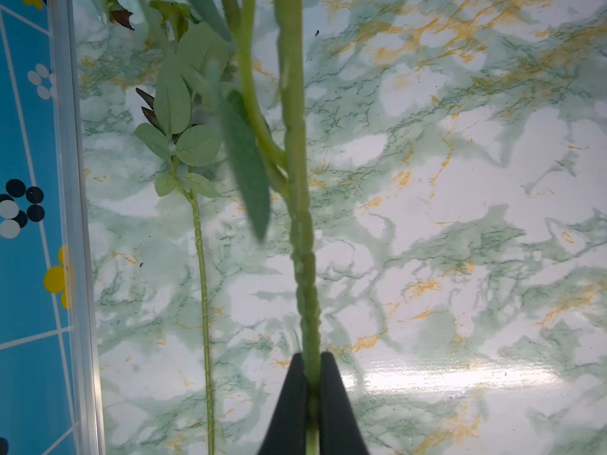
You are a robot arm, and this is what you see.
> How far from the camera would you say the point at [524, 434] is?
24.5 cm.
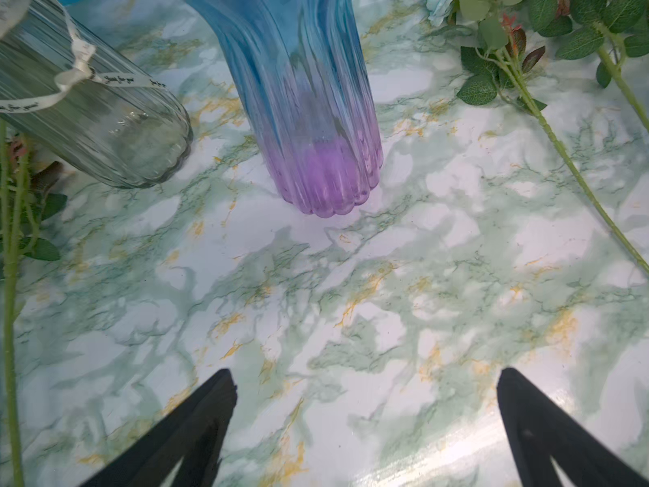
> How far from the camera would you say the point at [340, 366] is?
24.6 cm.
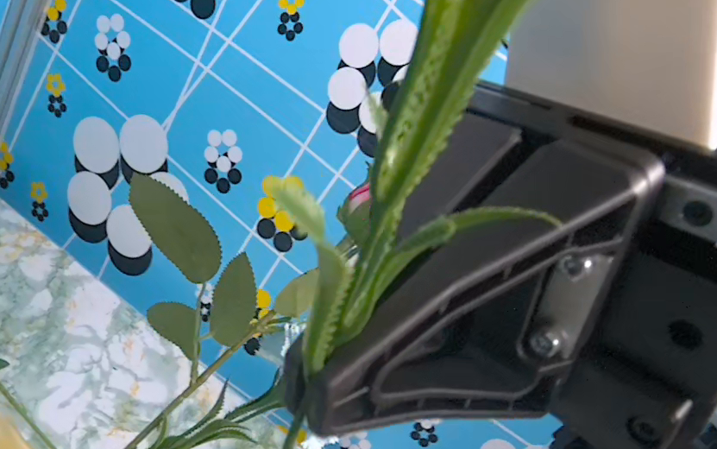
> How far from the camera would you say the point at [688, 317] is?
14.9 cm.
